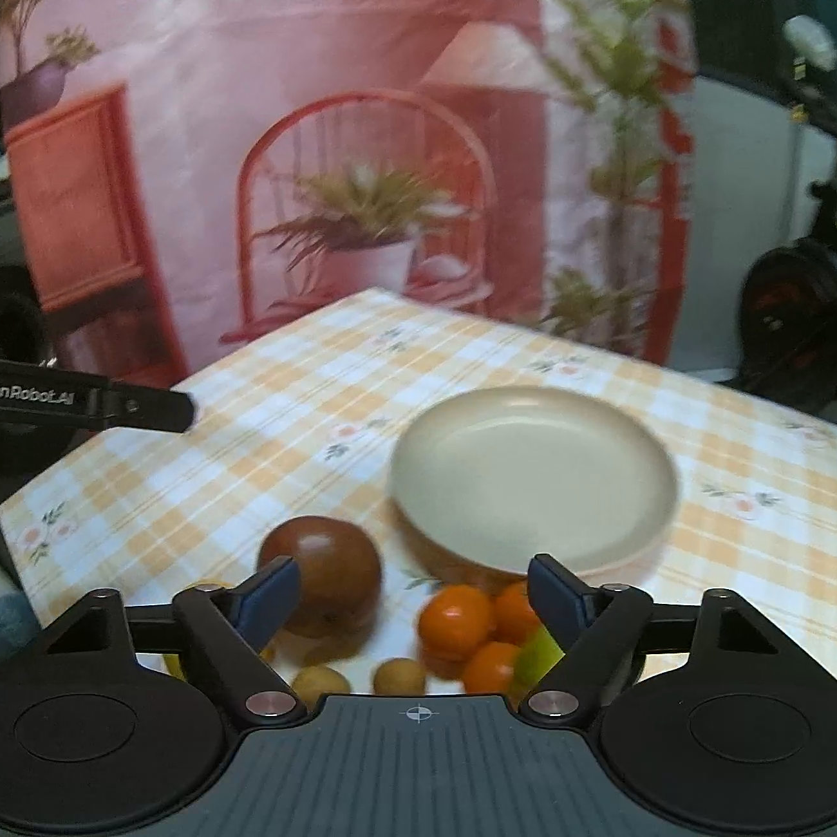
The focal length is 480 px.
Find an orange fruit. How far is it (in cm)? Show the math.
Location: (454, 623)
Endpoints: (425, 653), (485, 593)
Size in the image = sqrt((485 - 425)^2 + (653 - 593)^2) = 85 px
True size ≈ 4.2 cm
Depth = focal length * true size / size in the image = 480 * 4.2 / 85 = 23.7 cm
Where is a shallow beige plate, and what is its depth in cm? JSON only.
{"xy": [505, 475], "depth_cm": 33.6}
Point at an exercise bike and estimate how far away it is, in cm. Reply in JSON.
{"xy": [816, 338], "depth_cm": 90.9}
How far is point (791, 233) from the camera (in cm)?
109.5
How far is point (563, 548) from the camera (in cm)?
28.0
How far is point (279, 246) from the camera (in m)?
0.656
